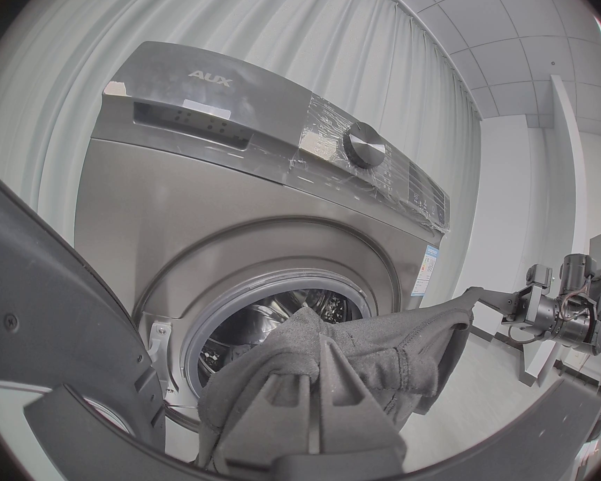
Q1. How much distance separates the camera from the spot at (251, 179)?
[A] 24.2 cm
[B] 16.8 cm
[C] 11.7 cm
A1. B

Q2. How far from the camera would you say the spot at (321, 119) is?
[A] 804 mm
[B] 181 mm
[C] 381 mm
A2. B

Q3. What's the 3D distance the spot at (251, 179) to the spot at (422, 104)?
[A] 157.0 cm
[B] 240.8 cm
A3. A

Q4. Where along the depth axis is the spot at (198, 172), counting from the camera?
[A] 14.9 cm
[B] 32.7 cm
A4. A

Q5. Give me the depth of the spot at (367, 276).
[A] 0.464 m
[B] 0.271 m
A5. B

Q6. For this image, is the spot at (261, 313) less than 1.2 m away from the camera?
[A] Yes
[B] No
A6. A

